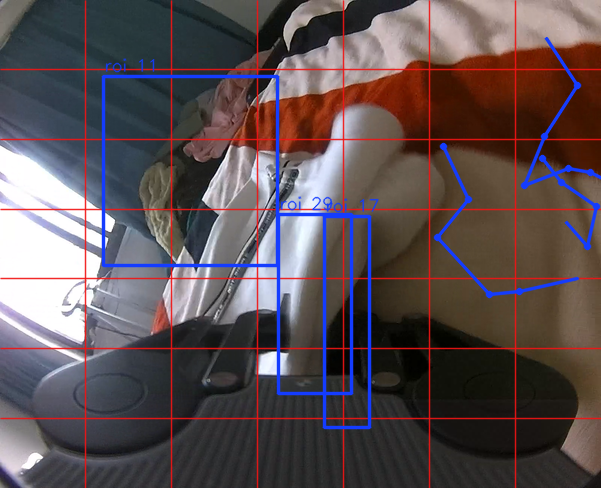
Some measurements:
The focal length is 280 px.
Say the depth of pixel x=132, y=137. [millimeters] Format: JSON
{"estimate_mm": 1252}
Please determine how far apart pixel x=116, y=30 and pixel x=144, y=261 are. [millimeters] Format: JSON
{"estimate_mm": 1475}
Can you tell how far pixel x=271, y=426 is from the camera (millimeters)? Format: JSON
{"estimate_mm": 43}
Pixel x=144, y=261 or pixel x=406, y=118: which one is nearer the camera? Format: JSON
{"estimate": "pixel x=406, y=118"}
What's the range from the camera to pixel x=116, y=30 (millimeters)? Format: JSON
{"estimate_mm": 1056}
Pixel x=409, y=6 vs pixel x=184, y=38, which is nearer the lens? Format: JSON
{"estimate": "pixel x=409, y=6"}
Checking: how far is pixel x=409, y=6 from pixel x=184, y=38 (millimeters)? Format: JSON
{"estimate_mm": 1676}
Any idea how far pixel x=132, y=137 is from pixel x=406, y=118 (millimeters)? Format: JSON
{"estimate_mm": 1558}
